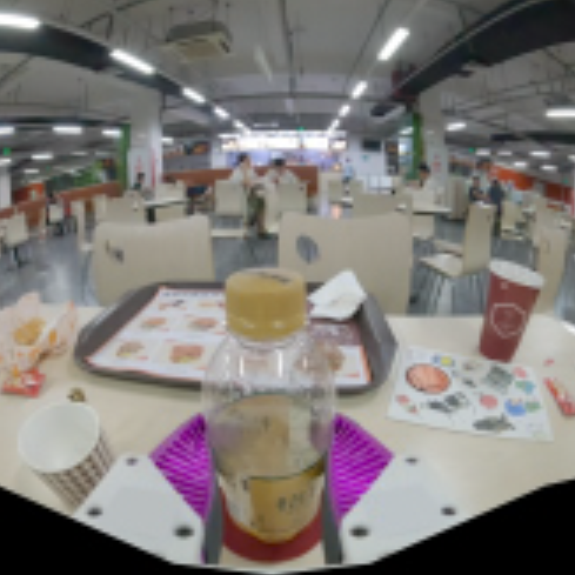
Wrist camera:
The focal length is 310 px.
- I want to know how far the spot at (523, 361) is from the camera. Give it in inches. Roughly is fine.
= 13
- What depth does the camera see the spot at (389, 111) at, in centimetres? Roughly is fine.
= 650
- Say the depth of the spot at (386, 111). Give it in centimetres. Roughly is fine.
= 653
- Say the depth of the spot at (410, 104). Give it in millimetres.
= 5650
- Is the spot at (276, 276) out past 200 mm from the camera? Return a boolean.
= false
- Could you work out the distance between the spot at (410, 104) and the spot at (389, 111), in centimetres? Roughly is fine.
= 92
